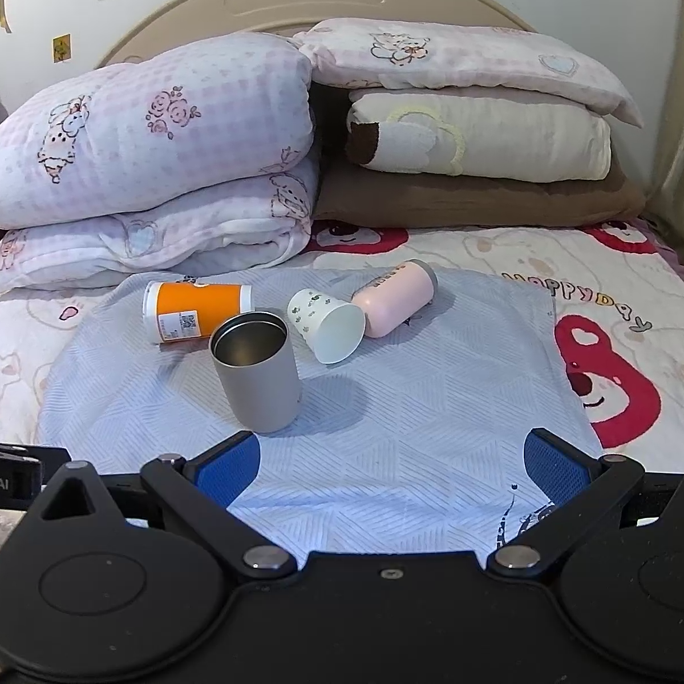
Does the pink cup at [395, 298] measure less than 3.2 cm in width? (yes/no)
No
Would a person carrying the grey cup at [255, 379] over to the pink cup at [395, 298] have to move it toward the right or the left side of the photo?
Right
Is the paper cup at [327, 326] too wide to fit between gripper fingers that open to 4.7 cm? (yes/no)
Yes
